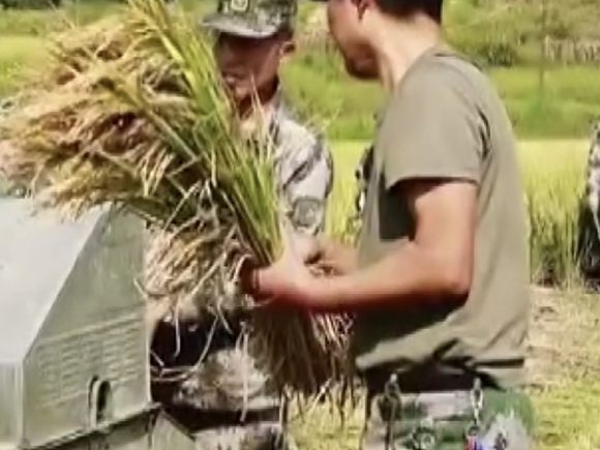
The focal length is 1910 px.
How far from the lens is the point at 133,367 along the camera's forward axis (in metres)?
3.18

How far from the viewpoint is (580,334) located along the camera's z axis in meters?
5.70

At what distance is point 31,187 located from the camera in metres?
3.04

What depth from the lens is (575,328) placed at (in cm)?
572

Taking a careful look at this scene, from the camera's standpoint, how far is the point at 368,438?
109 inches

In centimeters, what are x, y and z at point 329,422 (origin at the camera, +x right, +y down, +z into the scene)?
(7, 49, 472)

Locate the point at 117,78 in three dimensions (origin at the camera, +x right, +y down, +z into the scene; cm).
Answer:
(-28, -23, 292)

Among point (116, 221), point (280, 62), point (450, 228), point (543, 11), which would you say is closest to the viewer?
point (450, 228)

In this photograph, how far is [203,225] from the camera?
297 centimetres

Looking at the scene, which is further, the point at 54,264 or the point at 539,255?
the point at 539,255

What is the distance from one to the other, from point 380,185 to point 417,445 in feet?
1.22

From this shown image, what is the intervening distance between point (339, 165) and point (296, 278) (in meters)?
2.24

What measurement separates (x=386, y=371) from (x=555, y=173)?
112 inches

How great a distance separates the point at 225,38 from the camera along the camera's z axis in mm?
3484

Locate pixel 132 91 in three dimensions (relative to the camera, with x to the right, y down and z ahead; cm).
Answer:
(-26, -20, 291)

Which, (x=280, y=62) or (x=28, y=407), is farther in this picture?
(x=280, y=62)

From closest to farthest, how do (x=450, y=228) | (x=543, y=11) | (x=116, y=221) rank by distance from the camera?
1. (x=450, y=228)
2. (x=116, y=221)
3. (x=543, y=11)

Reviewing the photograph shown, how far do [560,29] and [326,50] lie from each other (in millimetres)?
710

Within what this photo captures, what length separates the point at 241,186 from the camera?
291cm

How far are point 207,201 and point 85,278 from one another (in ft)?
0.74

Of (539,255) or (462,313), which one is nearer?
(462,313)

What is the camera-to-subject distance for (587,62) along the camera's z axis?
516 centimetres

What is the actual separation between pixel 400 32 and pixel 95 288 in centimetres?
66
